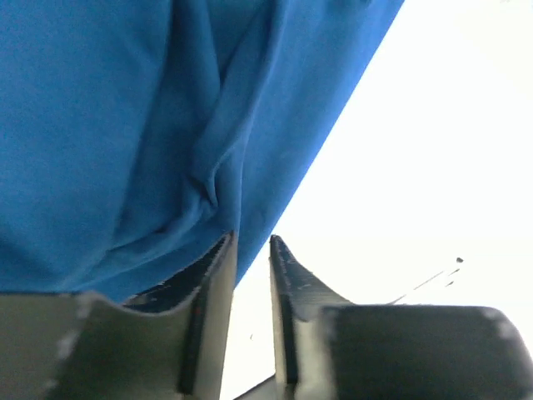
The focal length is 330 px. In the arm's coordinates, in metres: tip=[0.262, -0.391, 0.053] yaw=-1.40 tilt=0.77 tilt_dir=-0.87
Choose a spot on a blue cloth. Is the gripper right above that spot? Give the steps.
Blue cloth: pixel (165, 124)
Spot straight below the gripper: (223, 218)
Gap right in the picture ≈ -0.020 m
Gap up in the picture ≈ 0.049 m
Picture right, in the arm's axes = (cos(yaw), sin(yaw)) = (cos(-1.40), sin(-1.40)) = (0.170, -0.985)
Picture up, in the arm's axes = (-sin(yaw), cos(yaw)) = (0.985, 0.170)
Move = gap right · picture right + gap up · picture up = -0.020 · (0.170, -0.985) + 0.049 · (0.985, 0.170) = (0.045, 0.028) m
Goal = tip + move = (0.262, -0.391) + (0.045, 0.028) = (0.307, -0.363) m
Distance to move = √(0.045² + 0.028²) = 0.053 m
Lined up (within 0.02 m)? 0.053 ≥ 0.02, so no
